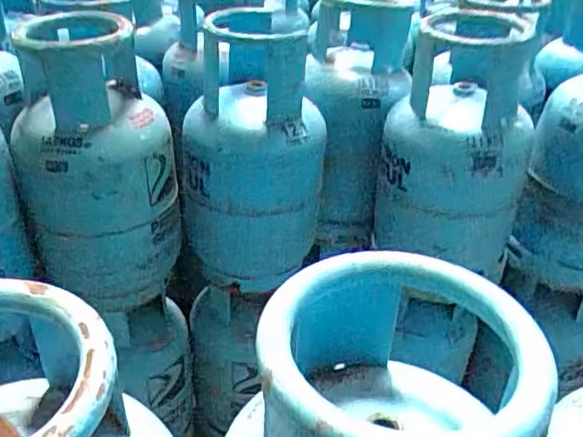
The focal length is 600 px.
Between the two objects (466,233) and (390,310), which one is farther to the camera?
(466,233)

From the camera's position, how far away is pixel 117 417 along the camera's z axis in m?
0.518

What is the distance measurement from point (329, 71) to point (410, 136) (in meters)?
0.280

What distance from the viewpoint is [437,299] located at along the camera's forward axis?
530 millimetres

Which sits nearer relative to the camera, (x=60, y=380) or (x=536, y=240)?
(x=60, y=380)

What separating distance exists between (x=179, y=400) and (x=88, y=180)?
688 millimetres

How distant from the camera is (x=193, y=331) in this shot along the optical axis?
4.897 feet

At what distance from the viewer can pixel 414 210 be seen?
53.35 inches

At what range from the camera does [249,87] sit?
3.896 feet

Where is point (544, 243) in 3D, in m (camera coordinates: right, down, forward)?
(0.567, 0.057, 1.400)

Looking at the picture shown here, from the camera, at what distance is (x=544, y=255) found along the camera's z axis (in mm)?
1422

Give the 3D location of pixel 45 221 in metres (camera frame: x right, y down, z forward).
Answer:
(-0.448, 0.005, 1.071)

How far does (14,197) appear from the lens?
3.463ft

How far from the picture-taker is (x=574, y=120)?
4.383 ft

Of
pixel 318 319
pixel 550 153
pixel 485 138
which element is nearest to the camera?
pixel 318 319

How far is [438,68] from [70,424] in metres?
1.203

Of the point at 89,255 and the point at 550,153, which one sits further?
the point at 550,153

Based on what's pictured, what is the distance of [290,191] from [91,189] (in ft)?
1.413

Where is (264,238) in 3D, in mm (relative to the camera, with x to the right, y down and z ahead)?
(-63, 45, 1376)

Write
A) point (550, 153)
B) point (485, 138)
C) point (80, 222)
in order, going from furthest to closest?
point (550, 153) → point (485, 138) → point (80, 222)

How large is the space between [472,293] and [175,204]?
2.451ft

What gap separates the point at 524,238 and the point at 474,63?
404 mm

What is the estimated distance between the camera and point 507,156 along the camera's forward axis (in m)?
1.242
